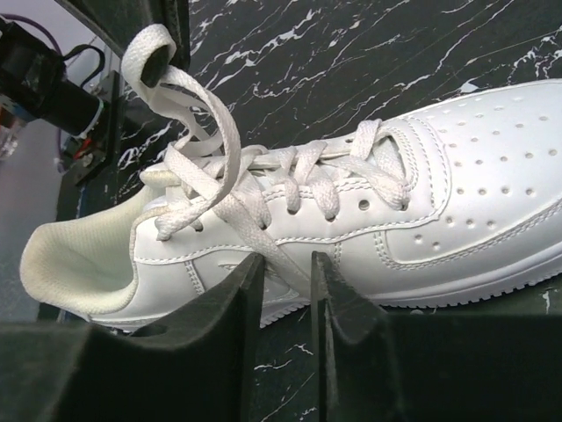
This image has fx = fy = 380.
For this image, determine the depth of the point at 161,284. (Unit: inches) The point at 161,284 sits about 6.4 inches away.
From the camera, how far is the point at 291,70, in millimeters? The point at 291,70 sits about 329 millimeters away.
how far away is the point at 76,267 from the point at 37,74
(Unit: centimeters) approx 35.4 centimeters
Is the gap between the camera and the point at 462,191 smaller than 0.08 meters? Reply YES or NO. NO
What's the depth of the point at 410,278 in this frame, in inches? The depth is 5.8 inches.
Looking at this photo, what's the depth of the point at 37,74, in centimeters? 45.9 centimeters, roughly.
